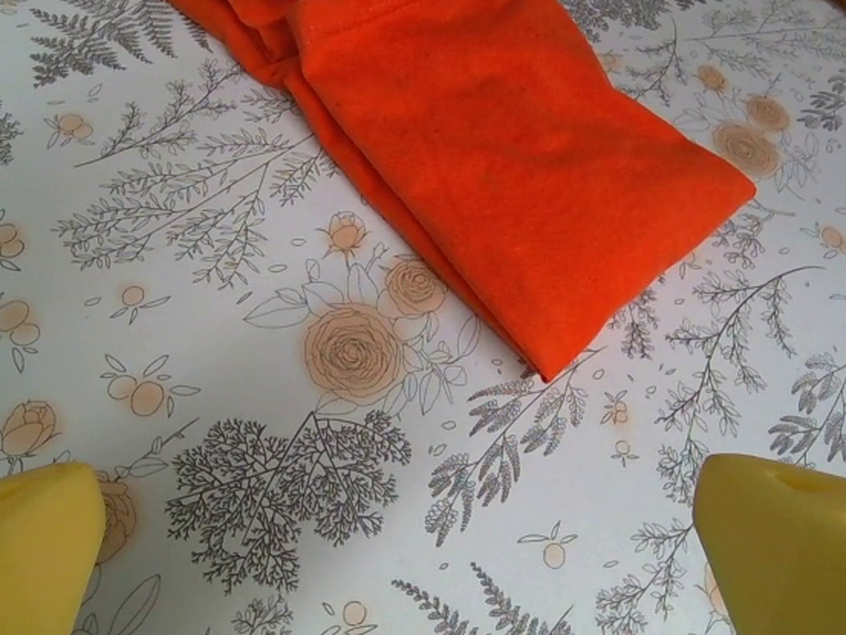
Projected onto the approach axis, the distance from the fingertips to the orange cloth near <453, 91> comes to 9.0 inches.
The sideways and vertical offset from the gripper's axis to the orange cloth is 1.2 inches to the right and 0.9 inches up.
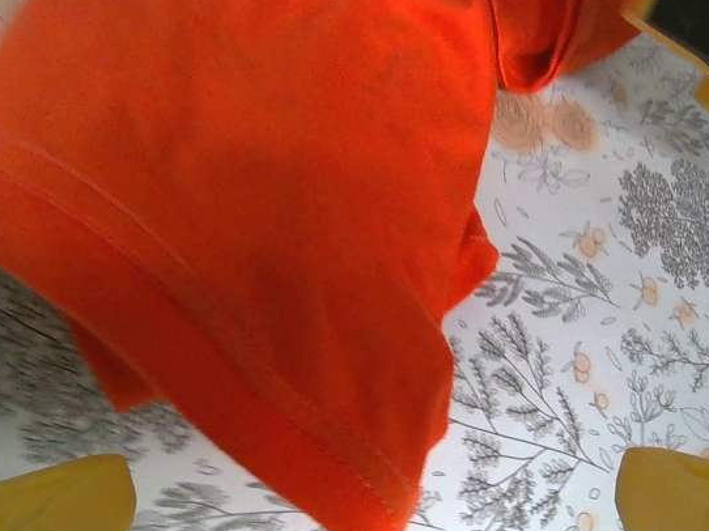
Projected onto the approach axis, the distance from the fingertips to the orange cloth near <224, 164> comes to 3.7 inches.
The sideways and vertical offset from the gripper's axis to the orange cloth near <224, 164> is 1.9 inches to the left and 1.4 inches up.
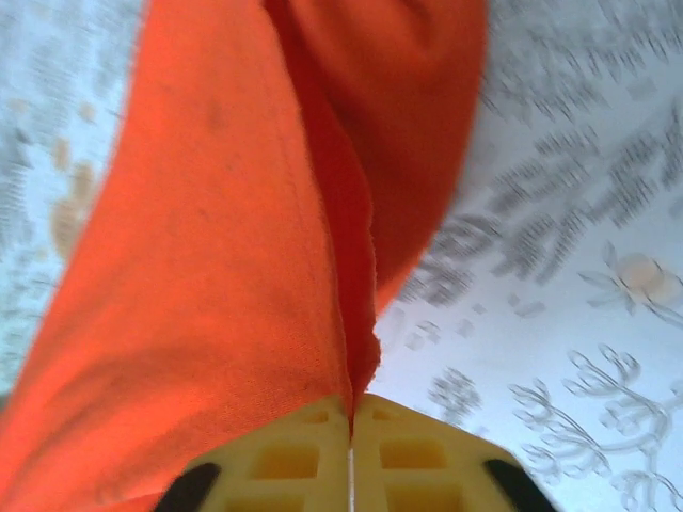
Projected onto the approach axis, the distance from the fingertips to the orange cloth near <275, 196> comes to 4.4 inches.
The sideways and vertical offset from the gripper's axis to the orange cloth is 1.2 inches to the left and 0.6 inches up.
